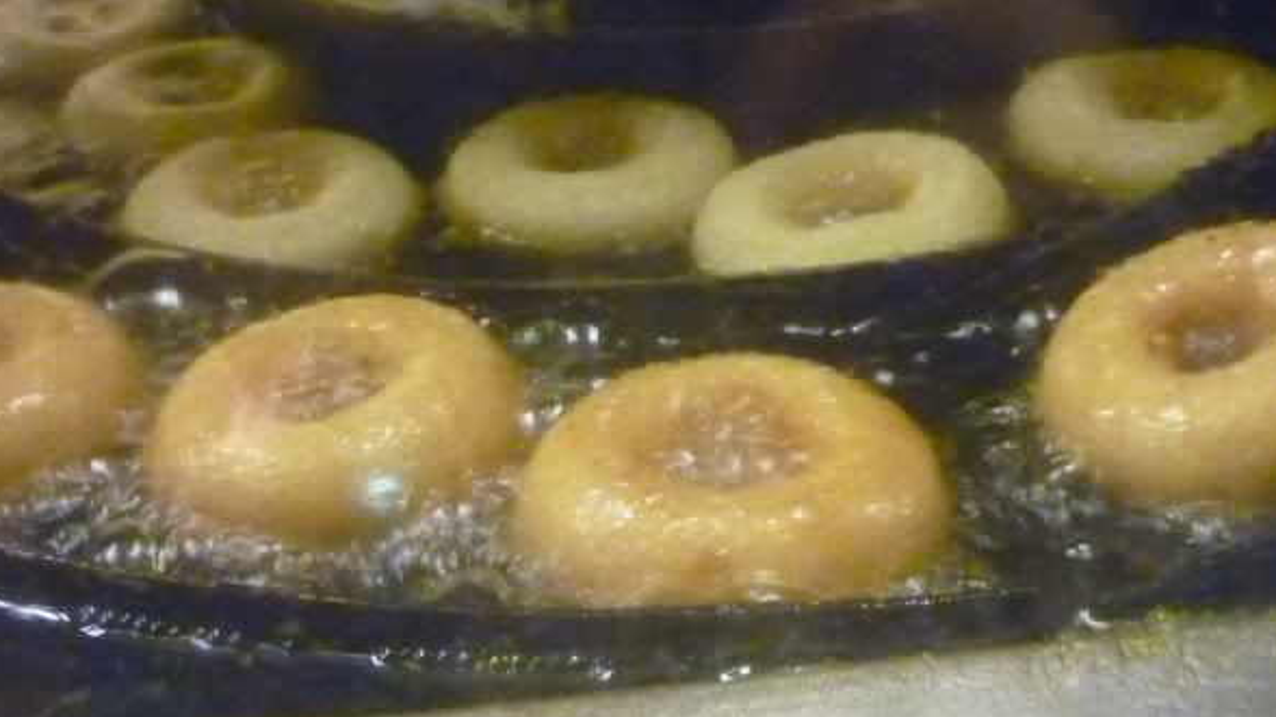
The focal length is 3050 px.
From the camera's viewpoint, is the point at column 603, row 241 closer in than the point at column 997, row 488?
No
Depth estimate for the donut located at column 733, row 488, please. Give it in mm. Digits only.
368
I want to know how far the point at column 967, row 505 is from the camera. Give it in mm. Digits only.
379
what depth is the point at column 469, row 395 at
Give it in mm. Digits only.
390
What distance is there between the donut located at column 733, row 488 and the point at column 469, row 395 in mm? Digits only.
41
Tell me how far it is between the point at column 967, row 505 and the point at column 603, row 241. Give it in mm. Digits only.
91
